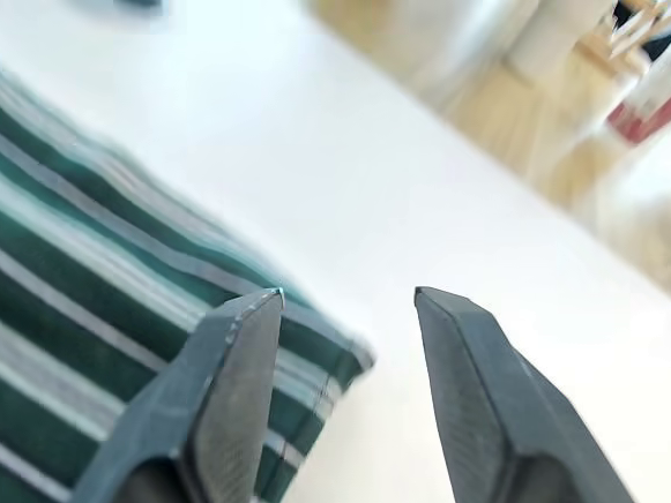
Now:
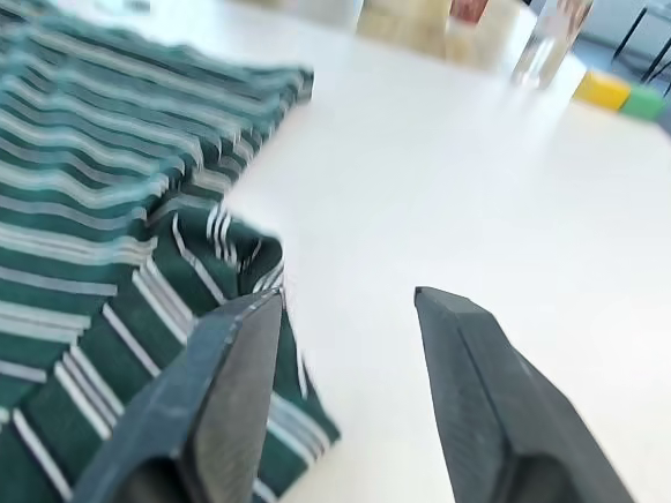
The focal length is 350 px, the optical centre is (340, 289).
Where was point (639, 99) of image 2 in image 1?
out of view
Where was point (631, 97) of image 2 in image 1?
out of view
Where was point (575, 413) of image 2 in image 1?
on the gripper
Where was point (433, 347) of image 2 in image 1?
on the gripper
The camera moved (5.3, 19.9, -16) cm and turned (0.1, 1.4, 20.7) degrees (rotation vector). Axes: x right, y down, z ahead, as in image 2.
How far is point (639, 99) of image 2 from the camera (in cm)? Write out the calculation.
Same point in image 1: out of view, so can't triangulate
Estimated depth ≈ 47.7 cm
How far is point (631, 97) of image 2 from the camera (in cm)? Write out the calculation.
Same point in image 1: out of view, so can't triangulate
Estimated depth ≈ 47.5 cm
